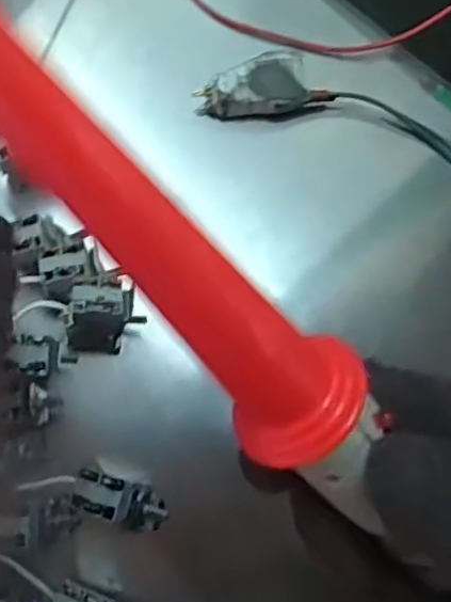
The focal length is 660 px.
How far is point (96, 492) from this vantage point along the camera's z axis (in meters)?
0.38

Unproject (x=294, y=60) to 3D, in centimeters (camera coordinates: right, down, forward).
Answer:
(5.1, -17.7, 47.5)

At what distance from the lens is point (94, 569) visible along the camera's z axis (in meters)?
0.45

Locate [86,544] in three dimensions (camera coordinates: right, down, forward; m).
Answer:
(-0.094, 0.156, 0.456)

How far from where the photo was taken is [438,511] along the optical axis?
20.7 centimetres

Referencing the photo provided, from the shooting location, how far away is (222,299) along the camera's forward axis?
7.52 inches

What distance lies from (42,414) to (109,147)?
0.30 m

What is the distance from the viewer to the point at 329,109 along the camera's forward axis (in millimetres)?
505

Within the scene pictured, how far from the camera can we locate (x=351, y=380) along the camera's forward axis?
8.17 inches

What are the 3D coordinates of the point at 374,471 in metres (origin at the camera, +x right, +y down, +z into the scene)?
(0.042, 0.048, 0.216)

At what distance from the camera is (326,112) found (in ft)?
1.67

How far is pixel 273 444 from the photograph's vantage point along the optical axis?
0.20 m

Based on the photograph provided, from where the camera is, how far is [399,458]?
212 mm
